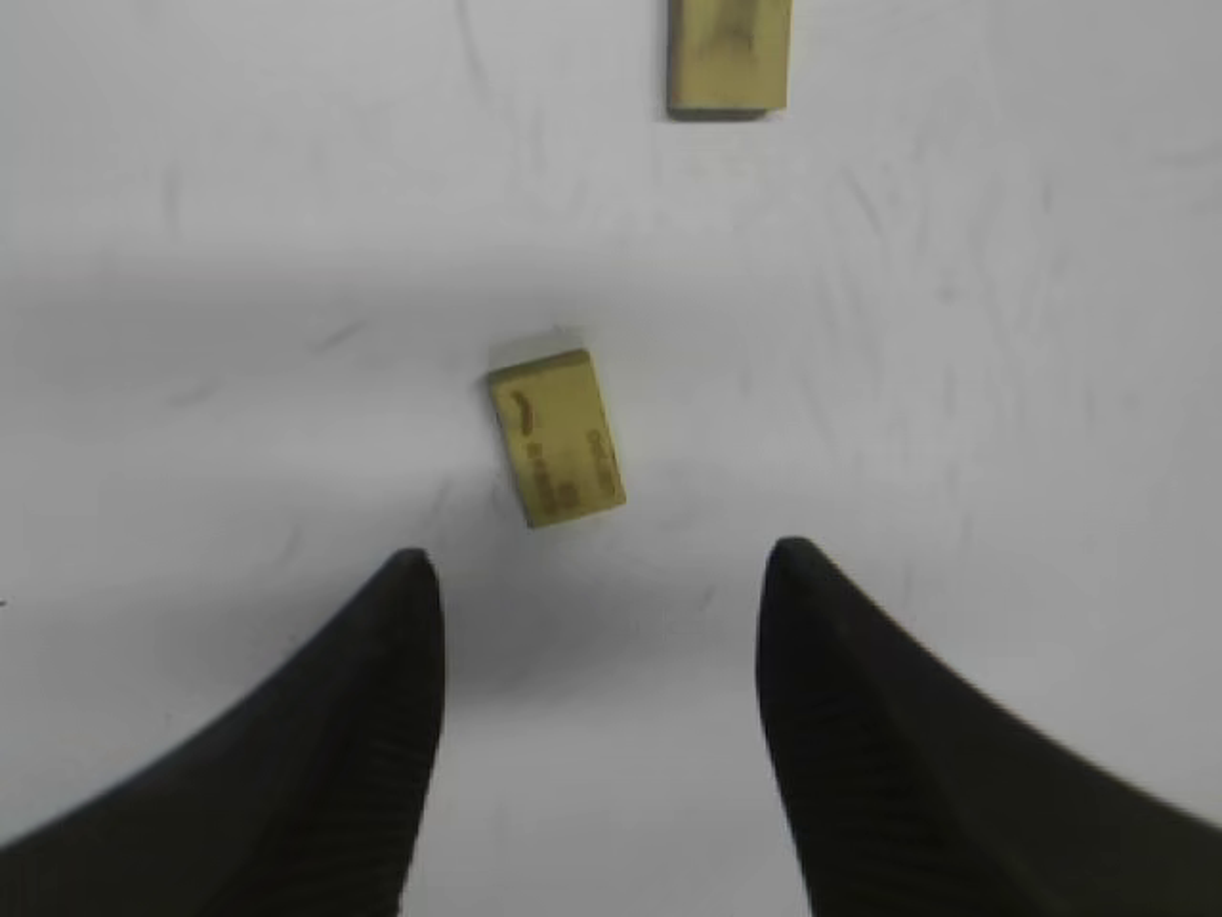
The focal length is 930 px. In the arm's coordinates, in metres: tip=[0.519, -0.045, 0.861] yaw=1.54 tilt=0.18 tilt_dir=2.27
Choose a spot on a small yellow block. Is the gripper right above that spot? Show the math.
Small yellow block: pixel (548, 402)
Where the gripper would land: (551, 444)
Error right in the image ≈ 0.000 m
Error up in the image ≈ 0.008 m
Image right, in the arm's axes = (cos(yaw), sin(yaw)) = (cos(1.54), sin(1.54)) = (0.031, 1.000)
Image up, in the arm's axes = (-sin(yaw), cos(yaw)) = (-1.000, 0.031)
Move = error right × image right + error up × image up = 0.000 × (0.031, 1.000) + 0.008 × (-1.000, 0.031) = (-0.008, 0.000) m
Target = tip + move = (0.519, -0.045) + (-0.008, 0.000) = (0.511, -0.045) m
Distance to move = √((-0.008)² + 0.000²) = 0.008 m
Lined up (within 0.02 m)? 0.008 < 0.02, so yes
